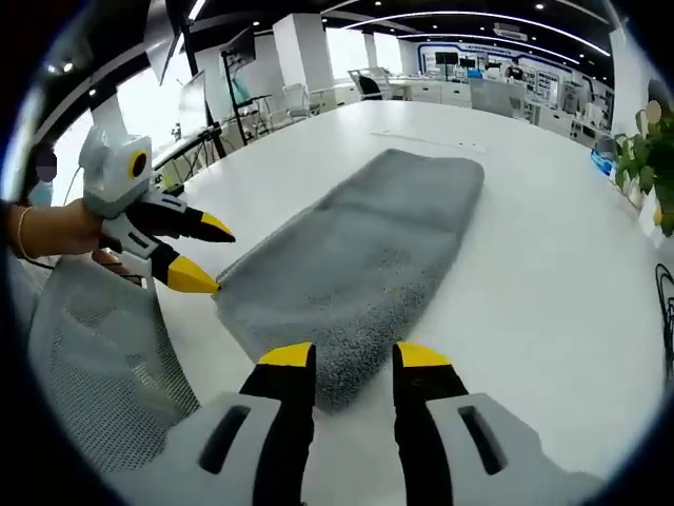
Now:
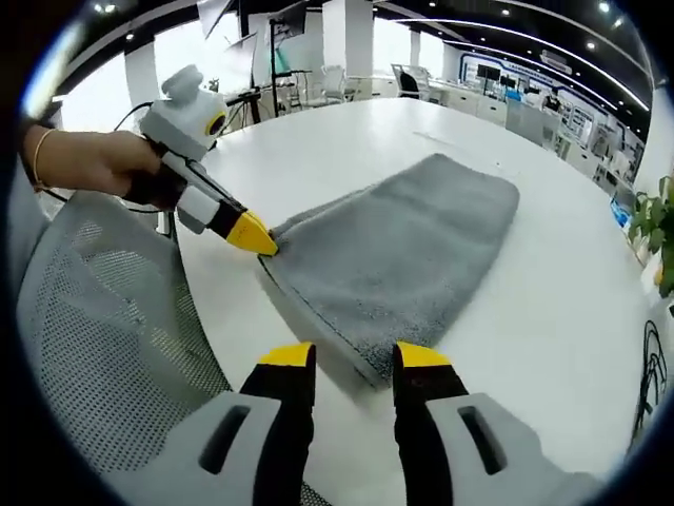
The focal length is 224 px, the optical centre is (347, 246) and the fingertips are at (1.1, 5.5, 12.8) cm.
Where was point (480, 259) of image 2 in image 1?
[445, 247]
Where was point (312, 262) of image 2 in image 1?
[258, 292]
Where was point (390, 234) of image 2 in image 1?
[335, 246]
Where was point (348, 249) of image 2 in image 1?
[292, 271]
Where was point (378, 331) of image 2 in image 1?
[333, 347]
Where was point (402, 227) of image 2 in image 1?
[350, 234]
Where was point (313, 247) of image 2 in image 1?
[260, 276]
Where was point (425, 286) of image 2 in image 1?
[382, 290]
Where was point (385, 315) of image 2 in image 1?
[339, 330]
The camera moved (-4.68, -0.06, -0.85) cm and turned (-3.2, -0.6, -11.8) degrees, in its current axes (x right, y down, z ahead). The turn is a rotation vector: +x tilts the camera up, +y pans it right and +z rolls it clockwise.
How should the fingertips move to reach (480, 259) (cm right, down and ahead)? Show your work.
Match in image 1: (445, 247)
Lens distortion: too large to triangulate
Estimated depth ≈ 19.0 cm
Right of the camera ≈ 13.0 cm
Down from the camera ≈ 1.3 cm
Offset = (right, down, depth) − fingertips = (13.0, 1.3, 19.0) − (1.1, 5.5, 12.8) = (11.9, -4.2, 6.2) cm
Between the fingers? no
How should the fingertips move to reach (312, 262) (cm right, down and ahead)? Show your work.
Match in image 1: (258, 292)
Lens distortion: too large to triangulate
Estimated depth ≈ 18.8 cm
Right of the camera = (x − centre x) × depth / focal length = (312 − 347) × 18.8 / 224 = -2.9 cm
Down from the camera = (y − centre y) × depth / focal length = (262 − 246) × 18.8 / 224 = 1.3 cm
Offset = (right, down, depth) − fingertips = (-2.9, 1.3, 18.8) − (1.1, 5.5, 12.8) = (-4.0, -4.2, 6.0) cm
Between the fingers? no
